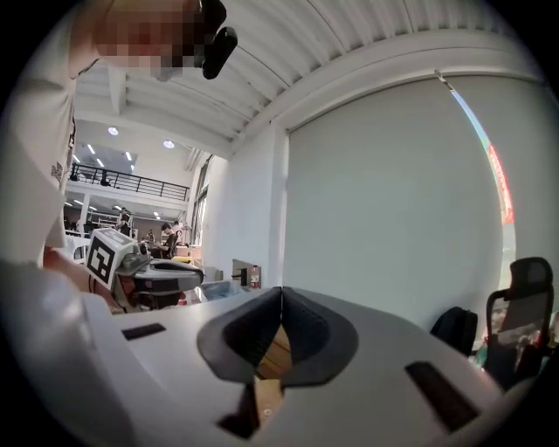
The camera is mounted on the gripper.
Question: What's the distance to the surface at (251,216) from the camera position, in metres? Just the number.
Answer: 1.45

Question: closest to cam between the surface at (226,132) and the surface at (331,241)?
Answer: surface at (331,241)

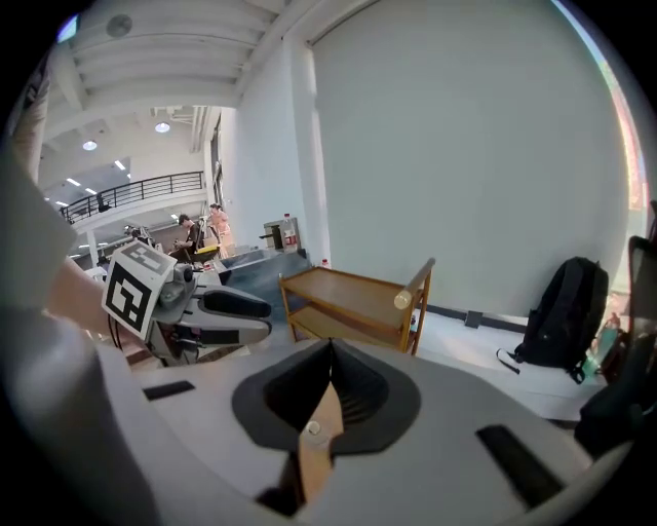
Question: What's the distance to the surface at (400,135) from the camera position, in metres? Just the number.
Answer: 0.62

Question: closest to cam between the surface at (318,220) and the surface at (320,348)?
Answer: surface at (320,348)

